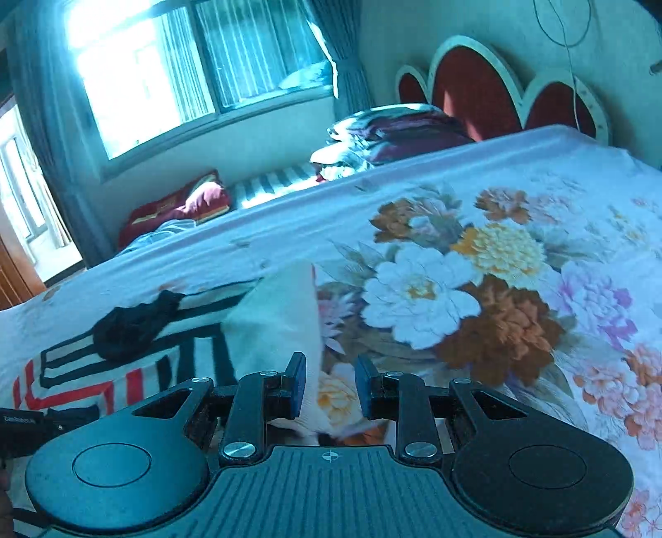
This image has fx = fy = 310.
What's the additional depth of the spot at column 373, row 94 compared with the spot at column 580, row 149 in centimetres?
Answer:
117.3
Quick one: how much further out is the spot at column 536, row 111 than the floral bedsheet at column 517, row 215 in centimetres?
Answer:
44.7
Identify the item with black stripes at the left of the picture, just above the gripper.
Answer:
It is a striped garment that looks like a shirt.
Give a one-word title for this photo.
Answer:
Bedroom
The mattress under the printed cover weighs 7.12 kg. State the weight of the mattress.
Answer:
7.12 kg
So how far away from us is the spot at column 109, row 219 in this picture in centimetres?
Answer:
157.6
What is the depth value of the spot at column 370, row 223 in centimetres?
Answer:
41.9
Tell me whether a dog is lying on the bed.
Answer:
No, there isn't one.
